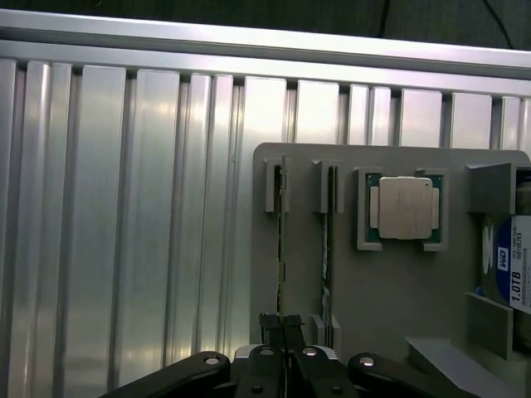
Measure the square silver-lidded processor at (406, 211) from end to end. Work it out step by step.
Actual span ≈ 4.3 cm
Edge pixels: (406, 177), (406, 239)
Span in pixels = 239 - 177 = 62 px
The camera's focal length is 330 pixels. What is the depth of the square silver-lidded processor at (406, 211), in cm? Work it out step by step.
Depth = focal length · actual span / span in pixels = 330 · 4.3 / 62 = 22.9 cm
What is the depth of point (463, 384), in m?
0.18
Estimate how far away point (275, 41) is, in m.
0.24
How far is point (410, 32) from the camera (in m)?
1.13
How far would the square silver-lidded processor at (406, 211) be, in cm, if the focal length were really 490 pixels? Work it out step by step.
Depth = focal length · actual span / span in pixels = 490 · 4.3 / 62 = 34.0 cm
